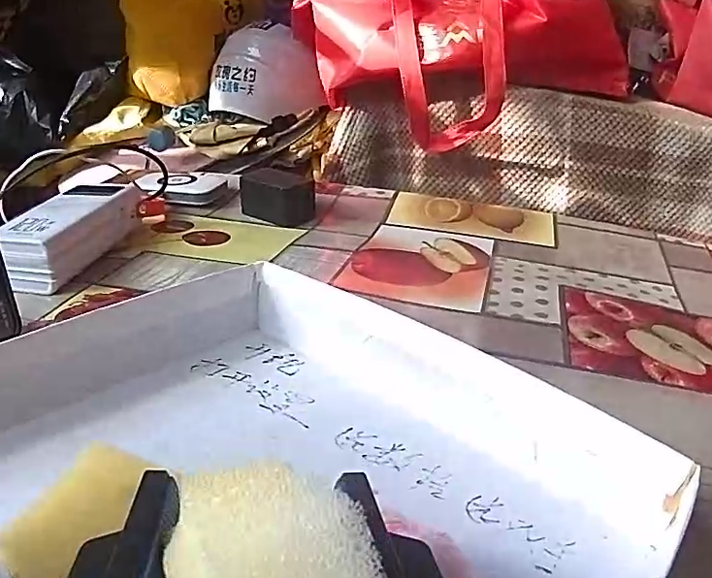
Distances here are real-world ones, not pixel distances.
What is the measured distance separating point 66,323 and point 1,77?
873mm

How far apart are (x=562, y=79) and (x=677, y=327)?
382mm

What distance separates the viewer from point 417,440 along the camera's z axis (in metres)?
0.26

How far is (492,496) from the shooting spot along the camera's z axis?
0.23 metres

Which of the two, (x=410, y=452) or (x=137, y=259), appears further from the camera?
(x=137, y=259)

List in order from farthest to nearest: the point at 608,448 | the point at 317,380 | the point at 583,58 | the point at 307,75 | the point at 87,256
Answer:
the point at 307,75 → the point at 583,58 → the point at 87,256 → the point at 317,380 → the point at 608,448

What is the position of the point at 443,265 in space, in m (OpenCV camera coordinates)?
(0.068, -0.019, 0.461)

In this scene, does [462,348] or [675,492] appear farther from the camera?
[462,348]

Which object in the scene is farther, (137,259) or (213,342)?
(137,259)

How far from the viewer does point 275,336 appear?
33.0 centimetres

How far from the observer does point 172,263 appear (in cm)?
43.6

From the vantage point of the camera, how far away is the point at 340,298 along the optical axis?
297mm

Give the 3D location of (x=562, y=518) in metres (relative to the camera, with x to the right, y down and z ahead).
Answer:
(0.085, 0.088, 0.216)

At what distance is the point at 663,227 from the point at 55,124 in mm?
920

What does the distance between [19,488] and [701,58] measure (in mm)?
767

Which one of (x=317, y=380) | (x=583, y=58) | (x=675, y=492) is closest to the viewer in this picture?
(x=675, y=492)

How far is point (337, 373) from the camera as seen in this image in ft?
0.98

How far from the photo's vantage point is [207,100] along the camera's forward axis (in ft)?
3.00

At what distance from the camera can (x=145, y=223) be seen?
52.9cm

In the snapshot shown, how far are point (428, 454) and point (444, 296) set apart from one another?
0.18 meters

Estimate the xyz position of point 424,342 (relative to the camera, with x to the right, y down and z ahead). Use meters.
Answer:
(0.031, 0.024, 0.266)

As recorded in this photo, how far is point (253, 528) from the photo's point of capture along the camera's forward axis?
3.79 inches

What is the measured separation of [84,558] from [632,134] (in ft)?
2.29
